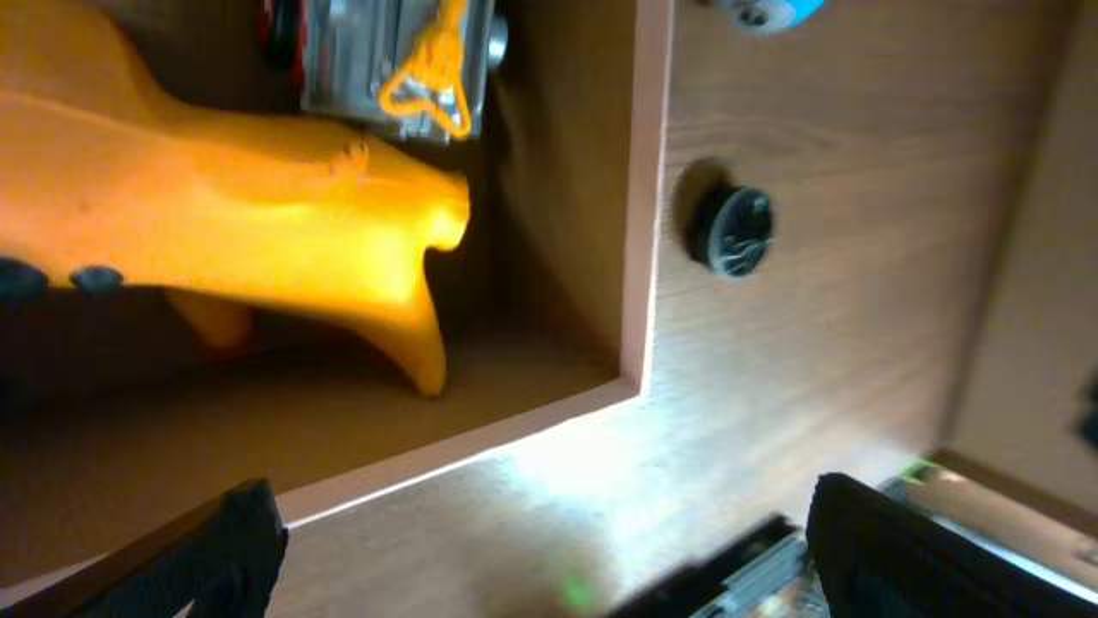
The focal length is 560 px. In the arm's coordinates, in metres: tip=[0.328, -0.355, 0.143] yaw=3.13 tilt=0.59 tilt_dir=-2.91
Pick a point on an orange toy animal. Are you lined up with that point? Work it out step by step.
Orange toy animal: at (277, 213)
Spot straight below the gripper: (375, 334)
Error right in the picture ≈ -0.023 m
Error up in the picture ≈ 0.041 m
Picture right, in the arm's axes = (cos(yaw), sin(yaw)) = (cos(3.13), sin(3.13)) = (-1.000, 0.012)
Picture up, in the arm's axes = (-sin(yaw), cos(yaw)) = (-0.012, -1.000)
Move = error right × picture right + error up × picture up = -0.023 × (-1.000, 0.012) + 0.041 × (-0.012, -1.000) = (0.023, -0.041) m
Goal = tip + move = (0.328, -0.355) + (0.023, -0.041) = (0.351, -0.396) m
Distance to move = √(0.023² + (-0.041)²) = 0.047 m
Lined up (within 0.02 m)? 0.047 ≥ 0.02, so no
